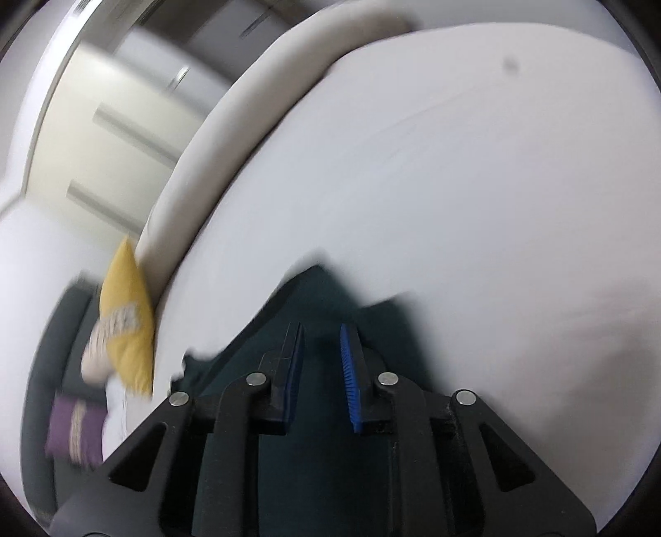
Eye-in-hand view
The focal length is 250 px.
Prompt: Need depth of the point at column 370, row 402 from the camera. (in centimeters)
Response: About 7.3 centimeters.

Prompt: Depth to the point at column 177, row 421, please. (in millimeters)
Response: About 54 millimeters.

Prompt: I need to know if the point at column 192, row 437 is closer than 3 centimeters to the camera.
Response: No.

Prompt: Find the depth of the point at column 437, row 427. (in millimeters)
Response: About 62 millimeters.

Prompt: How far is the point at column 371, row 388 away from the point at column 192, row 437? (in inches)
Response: About 2.3 inches.

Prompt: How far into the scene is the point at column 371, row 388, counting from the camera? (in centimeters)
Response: About 7.9 centimeters.

